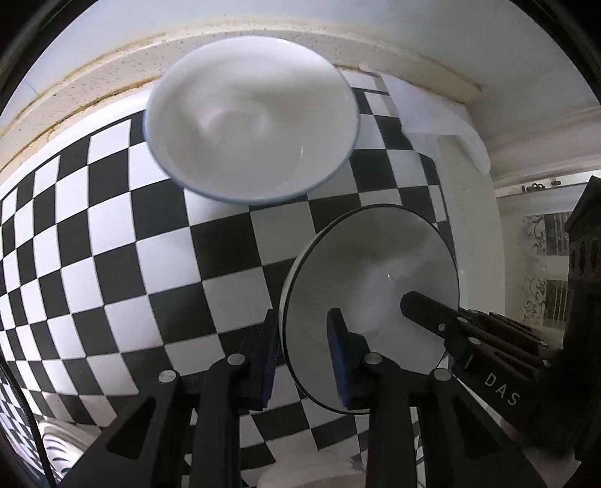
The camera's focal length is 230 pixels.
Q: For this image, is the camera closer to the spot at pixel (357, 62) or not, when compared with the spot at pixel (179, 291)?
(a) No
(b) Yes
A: a
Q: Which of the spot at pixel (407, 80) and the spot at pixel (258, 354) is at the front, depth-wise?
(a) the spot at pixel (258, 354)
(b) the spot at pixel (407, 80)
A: a
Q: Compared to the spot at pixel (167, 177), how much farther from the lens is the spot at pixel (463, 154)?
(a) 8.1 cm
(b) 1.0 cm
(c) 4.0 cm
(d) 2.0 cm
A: a
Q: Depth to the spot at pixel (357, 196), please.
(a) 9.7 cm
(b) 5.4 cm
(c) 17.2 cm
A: c
